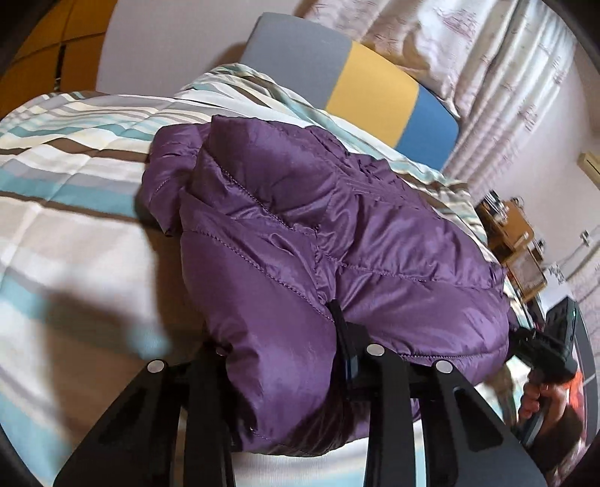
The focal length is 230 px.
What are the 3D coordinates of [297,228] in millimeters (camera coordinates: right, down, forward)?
(-2, -15, 154)

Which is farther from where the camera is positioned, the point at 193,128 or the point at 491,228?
the point at 491,228

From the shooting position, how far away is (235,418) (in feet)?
0.20

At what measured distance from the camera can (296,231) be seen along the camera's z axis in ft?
0.50

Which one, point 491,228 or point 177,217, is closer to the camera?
point 177,217

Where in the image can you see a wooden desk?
(518, 232)

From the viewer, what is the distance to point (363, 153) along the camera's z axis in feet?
2.77

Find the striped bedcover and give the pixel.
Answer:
(75, 210)

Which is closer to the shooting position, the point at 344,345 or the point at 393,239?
the point at 344,345

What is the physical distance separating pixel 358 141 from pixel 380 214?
0.77m

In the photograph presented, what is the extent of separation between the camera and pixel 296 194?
14.6cm

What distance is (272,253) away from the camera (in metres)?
0.12

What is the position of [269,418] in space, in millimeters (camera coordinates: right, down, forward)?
(-11, 57, 64)

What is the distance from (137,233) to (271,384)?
14.7cm

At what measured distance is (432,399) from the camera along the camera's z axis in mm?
58

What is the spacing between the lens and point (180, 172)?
0.507 ft

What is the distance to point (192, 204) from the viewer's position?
0.399ft

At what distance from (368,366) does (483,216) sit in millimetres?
1911

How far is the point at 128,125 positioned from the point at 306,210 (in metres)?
0.28

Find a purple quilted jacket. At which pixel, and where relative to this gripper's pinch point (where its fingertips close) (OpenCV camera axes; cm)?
[338, 225], offset (2.9, -5.4, 4.2)
